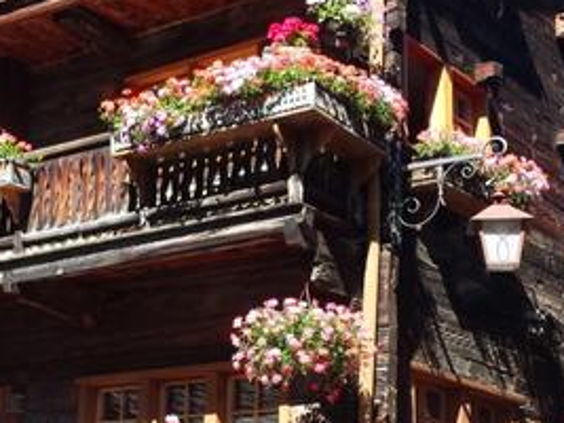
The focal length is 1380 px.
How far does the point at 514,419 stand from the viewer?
51.6 ft

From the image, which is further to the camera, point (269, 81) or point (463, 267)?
point (463, 267)

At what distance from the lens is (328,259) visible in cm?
1271

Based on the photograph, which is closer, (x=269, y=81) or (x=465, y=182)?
(x=269, y=81)

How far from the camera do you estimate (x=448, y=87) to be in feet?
51.0

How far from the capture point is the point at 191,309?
1420 centimetres

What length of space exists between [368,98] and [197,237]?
6.68 ft

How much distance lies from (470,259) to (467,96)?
2050 millimetres

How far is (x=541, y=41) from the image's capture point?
18.5 m

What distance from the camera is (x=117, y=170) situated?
13.6m

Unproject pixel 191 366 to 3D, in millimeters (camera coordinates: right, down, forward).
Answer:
(-923, 1579, 14016)

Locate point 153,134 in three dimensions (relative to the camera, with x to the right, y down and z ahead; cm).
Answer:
(-120, -72, 1290)

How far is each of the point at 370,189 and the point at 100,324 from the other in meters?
3.44

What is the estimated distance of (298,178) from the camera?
1224cm

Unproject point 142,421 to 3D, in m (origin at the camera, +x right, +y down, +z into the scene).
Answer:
(-1.46, 2.20, 14.37)

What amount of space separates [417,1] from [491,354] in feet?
13.0

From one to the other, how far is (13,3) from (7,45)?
1167mm

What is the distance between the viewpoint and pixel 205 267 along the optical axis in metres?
14.1

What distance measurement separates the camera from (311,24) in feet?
44.5

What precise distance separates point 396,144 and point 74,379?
14.3 ft
